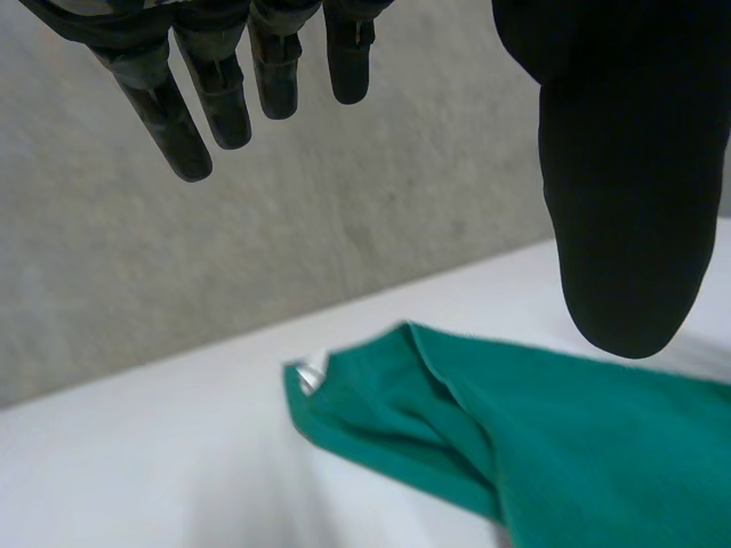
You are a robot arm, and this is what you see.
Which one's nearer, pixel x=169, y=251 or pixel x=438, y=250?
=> Pretty sure it's pixel x=169, y=251.
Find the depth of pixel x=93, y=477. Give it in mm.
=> Estimated at 420 millimetres.
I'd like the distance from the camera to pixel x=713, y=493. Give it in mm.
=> About 273 millimetres from the camera.
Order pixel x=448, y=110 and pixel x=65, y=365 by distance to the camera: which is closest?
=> Pixel x=65, y=365 is the nearer one.
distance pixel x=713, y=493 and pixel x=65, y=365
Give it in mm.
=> roughly 727 millimetres
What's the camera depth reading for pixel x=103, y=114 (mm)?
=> Approximately 571 millimetres.
